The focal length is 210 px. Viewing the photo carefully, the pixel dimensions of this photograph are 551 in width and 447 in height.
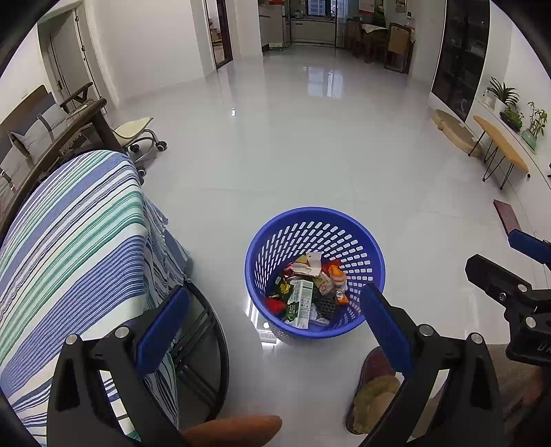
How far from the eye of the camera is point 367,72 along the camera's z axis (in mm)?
2026

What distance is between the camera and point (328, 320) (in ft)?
1.64

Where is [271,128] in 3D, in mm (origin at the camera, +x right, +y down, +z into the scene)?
(-23, -570, 1093)

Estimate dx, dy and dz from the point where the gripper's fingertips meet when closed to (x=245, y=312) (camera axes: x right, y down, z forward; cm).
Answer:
(-8.6, 20.2, 43.9)

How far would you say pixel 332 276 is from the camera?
1.630ft

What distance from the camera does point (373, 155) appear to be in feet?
3.11

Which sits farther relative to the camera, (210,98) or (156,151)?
(210,98)

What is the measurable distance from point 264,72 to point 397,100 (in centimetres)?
142.6

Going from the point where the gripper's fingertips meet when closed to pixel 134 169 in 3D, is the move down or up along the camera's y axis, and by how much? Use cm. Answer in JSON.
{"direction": "up", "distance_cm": 11.3}

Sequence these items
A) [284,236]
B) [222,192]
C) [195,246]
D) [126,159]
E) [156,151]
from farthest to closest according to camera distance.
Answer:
[156,151], [222,192], [195,246], [284,236], [126,159]

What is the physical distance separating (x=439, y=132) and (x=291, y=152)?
131.9 cm

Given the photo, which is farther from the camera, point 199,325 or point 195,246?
point 195,246

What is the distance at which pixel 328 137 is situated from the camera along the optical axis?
1.03m

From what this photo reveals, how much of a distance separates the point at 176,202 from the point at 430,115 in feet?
7.07

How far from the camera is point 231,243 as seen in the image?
0.69m

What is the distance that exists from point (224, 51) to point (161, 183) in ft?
9.64

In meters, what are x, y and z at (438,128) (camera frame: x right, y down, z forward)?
(1.345, -0.838, 1.211)

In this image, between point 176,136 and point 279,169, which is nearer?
point 279,169

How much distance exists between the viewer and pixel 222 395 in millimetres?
433

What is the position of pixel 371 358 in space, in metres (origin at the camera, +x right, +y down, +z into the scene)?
(0.257, 0.346, 0.446)

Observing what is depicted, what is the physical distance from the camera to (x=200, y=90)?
5.296ft

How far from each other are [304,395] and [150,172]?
1.16 m

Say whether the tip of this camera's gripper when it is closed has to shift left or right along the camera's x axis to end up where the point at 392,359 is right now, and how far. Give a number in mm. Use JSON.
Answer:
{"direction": "right", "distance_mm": 49}

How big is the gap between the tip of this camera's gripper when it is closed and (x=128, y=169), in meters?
0.23

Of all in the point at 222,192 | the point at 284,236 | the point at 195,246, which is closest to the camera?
the point at 284,236

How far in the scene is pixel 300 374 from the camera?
0.47 meters

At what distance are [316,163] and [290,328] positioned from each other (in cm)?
77.3
